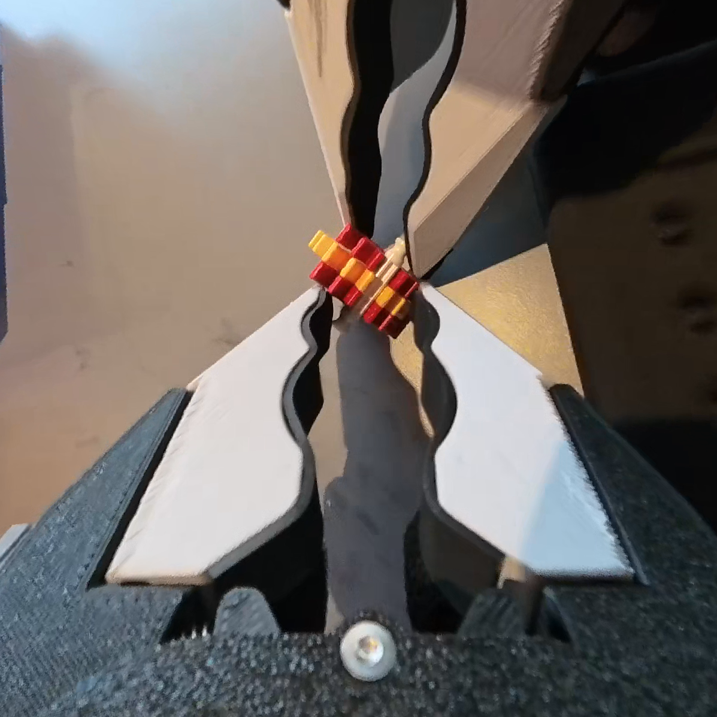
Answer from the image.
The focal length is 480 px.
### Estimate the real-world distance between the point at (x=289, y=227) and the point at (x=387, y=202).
~39 millimeters

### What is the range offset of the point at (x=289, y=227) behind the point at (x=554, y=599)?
~117 millimeters

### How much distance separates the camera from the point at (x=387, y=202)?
~162 millimeters

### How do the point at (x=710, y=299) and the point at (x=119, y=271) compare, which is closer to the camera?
The point at (x=710, y=299)

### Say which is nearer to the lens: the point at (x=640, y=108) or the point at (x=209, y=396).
The point at (x=209, y=396)

